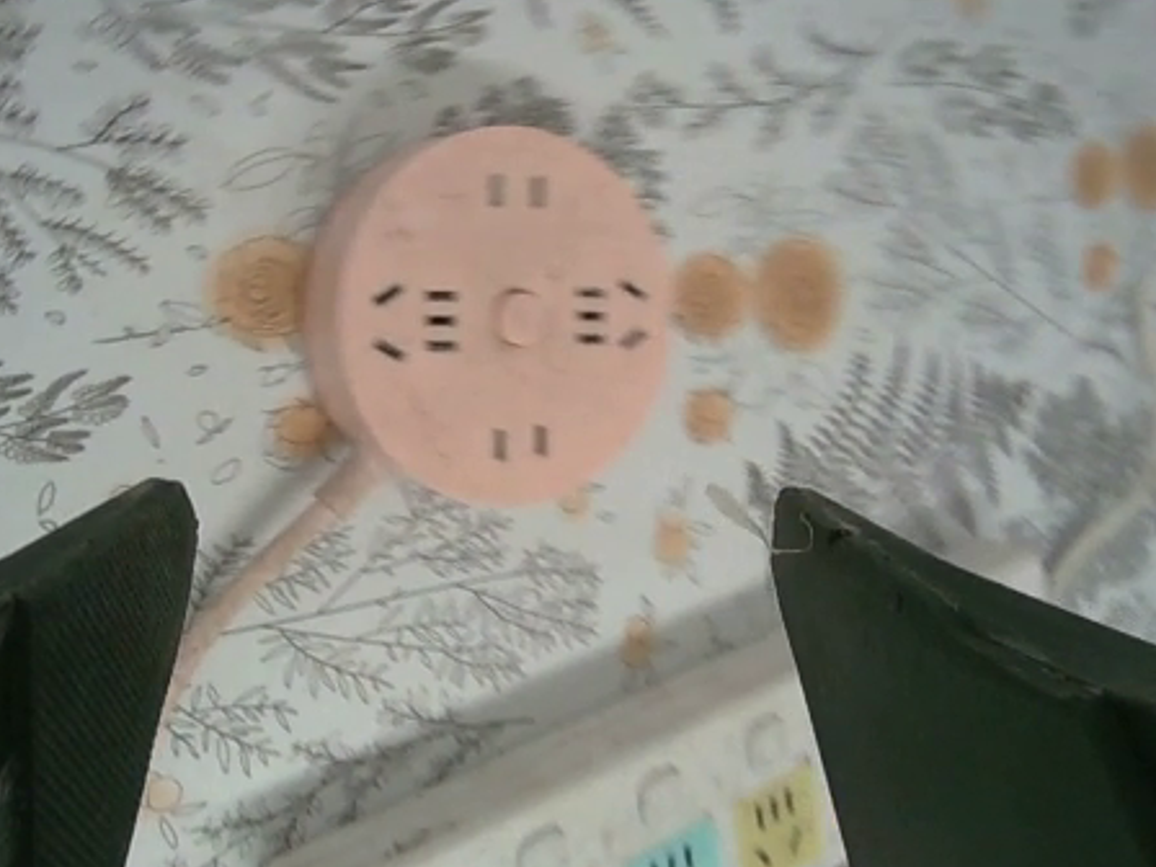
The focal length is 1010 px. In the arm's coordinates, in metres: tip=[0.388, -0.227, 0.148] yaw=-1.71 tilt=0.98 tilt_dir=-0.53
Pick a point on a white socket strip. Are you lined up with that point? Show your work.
White socket strip: at (620, 845)
Where the gripper would land if lowered vertically: (240, 452)
Gap right in the picture ≈ 0.106 m
Gap up in the picture ≈ -0.117 m
Picture right, in the arm's axes = (cos(yaw), sin(yaw)) = (cos(-1.71), sin(-1.71)) = (-0.139, -0.990)
Picture up, in the arm's axes = (-sin(yaw), cos(yaw)) = (0.990, -0.139)
Move = gap right × picture right + gap up × picture up = 0.106 × (-0.139, -0.990) + (-0.117) × (0.990, -0.139) = (-0.131, -0.089) m
Target = tip + move = (0.388, -0.227) + (-0.131, -0.089) = (0.257, -0.316) m
Distance to move = √((-0.131)² + (-0.089)²) = 0.158 m
Lined up (within 0.02 m)? 0.158 ≥ 0.02, so no
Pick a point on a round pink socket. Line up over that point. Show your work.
Round pink socket: at (488, 277)
Where the gripper would land if lowered vertically: (240, 452)
Gap right in the picture ≈ 0.057 m
Gap up in the picture ≈ 0.045 m
Picture right, in the arm's axes = (cos(yaw), sin(yaw)) = (cos(-1.71), sin(-1.71)) = (-0.139, -0.990)
Picture up, in the arm's axes = (-sin(yaw), cos(yaw)) = (0.990, -0.139)
Move = gap right × picture right + gap up × picture up = 0.057 × (-0.139, -0.990) + 0.045 × (0.990, -0.139) = (0.037, -0.063) m
Target = tip + move = (0.388, -0.227) + (0.037, -0.063) = (0.425, -0.290) m
Distance to move = √(0.037² + (-0.063)²) = 0.073 m
Lined up before the move (within 0.02 m)? 0.073 ≥ 0.02, so no
